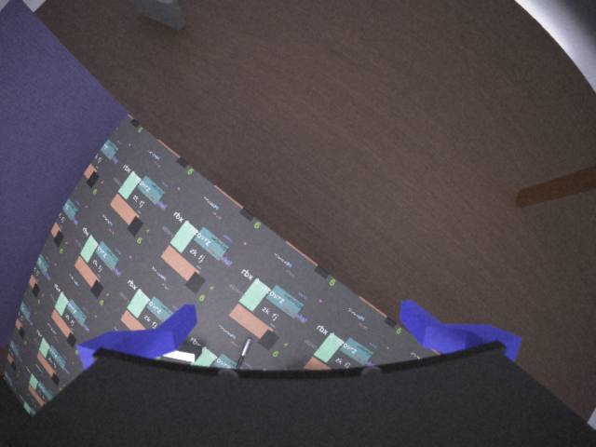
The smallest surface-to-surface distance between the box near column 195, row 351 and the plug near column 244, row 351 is 6.2 centimetres.
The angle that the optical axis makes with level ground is 83 deg.
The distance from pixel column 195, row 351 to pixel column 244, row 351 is 7.9 centimetres.
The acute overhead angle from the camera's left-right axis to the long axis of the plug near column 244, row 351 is 68 deg.
